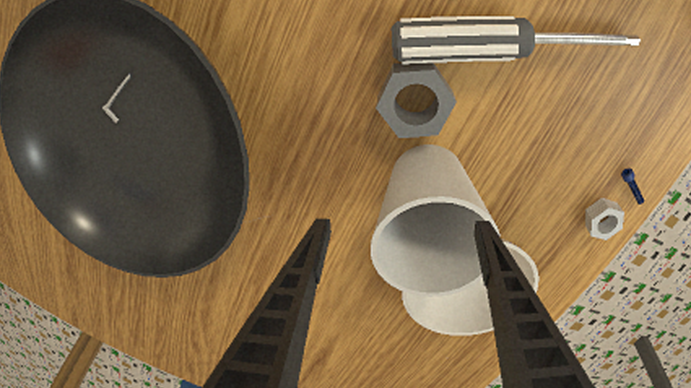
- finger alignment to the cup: 15 mm right, 81 mm down.
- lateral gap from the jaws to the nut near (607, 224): 151 mm right.
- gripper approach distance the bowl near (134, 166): 125 mm.
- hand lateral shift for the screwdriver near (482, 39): 40 mm right.
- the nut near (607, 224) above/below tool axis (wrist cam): 98 mm down.
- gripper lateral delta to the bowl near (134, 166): 194 mm left.
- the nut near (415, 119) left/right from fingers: 6 mm right.
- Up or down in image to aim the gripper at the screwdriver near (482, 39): Up.
